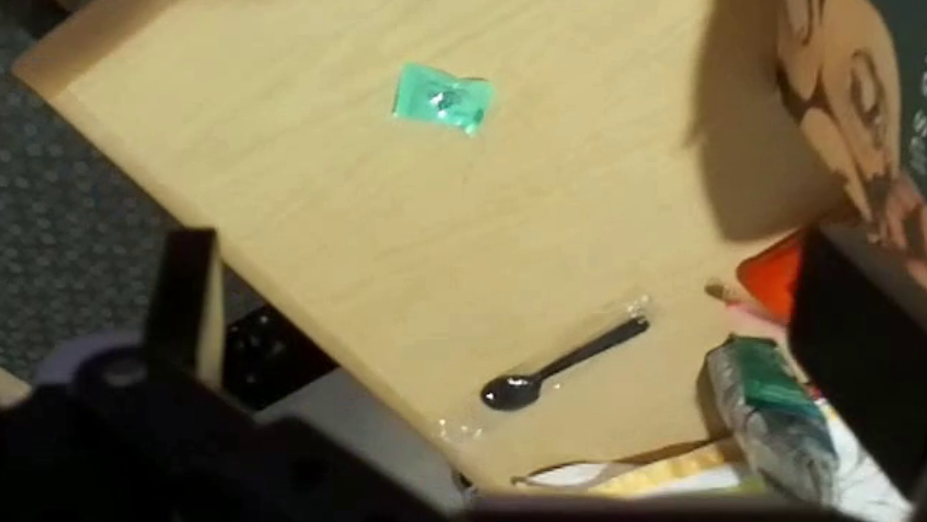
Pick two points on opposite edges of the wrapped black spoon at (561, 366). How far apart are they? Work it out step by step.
True size ≈ 13.6 cm
Edges: (485, 405), (649, 322)
Size in the image = sqrt((649 - 485)^2 + (405 - 322)^2) = 184 px
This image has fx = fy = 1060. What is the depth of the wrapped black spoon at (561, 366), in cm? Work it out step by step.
Depth = focal length * true size / size in the image = 1060 * 13.6 / 184 = 78.3 cm
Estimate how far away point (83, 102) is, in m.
0.642
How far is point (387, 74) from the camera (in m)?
0.635
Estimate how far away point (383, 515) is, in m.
0.086
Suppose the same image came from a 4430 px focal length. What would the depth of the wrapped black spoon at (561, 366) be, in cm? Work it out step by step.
Depth = focal length * true size / size in the image = 4430 * 13.6 / 184 = 327.4 cm
